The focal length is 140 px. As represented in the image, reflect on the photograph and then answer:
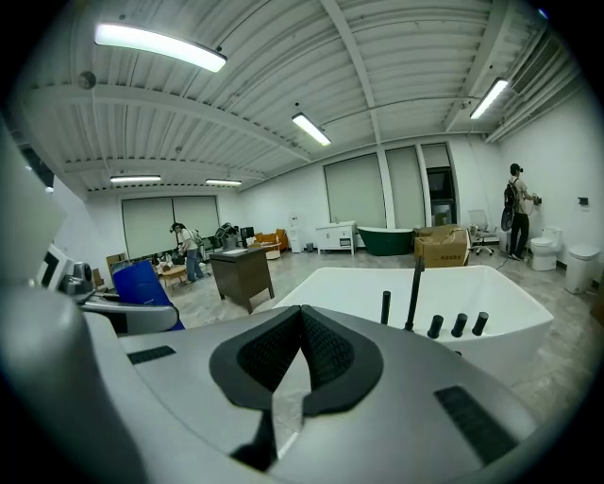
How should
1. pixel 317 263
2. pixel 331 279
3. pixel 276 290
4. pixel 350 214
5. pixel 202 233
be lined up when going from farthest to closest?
1. pixel 202 233
2. pixel 350 214
3. pixel 317 263
4. pixel 276 290
5. pixel 331 279

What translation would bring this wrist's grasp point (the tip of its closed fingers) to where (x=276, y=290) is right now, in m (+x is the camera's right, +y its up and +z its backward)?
(-0.402, -0.746, -1.972)

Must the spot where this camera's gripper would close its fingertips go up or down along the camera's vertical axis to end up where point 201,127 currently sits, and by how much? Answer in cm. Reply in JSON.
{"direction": "up", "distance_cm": 190.7}

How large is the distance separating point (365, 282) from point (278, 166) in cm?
435.8

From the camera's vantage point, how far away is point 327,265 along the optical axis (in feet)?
9.454

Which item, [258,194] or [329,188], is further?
[258,194]

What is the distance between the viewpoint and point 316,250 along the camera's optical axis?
4268 mm

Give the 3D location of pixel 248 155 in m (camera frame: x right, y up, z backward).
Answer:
(-1.384, 2.089, -3.148)

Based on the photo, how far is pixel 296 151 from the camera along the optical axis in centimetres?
311.3

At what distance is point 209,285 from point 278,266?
1556 millimetres

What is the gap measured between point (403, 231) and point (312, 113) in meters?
2.907

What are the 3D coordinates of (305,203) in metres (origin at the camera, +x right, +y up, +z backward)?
(0.050, 1.066, -4.272)

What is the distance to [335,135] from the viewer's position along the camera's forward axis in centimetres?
278.0

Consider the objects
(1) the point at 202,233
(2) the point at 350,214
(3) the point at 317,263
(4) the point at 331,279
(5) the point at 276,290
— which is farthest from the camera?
(1) the point at 202,233

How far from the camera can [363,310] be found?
2.236 ft

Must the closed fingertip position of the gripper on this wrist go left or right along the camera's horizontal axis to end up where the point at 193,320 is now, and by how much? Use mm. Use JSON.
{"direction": "left", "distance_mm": 1389}

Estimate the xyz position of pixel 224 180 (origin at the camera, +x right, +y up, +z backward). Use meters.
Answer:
(-2.282, 1.676, -3.597)

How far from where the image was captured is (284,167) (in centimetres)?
419.2

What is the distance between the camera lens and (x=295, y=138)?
2745 mm

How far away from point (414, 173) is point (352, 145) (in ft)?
5.556

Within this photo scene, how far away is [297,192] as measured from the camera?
14.231 ft

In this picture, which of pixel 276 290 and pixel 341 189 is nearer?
pixel 276 290

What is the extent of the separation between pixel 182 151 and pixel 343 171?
154.20 inches

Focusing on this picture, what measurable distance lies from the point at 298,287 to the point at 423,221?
11.761 ft

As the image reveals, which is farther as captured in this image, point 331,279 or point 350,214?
point 350,214

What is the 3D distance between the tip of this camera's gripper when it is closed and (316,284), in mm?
969

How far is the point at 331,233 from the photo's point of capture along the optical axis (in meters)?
3.467
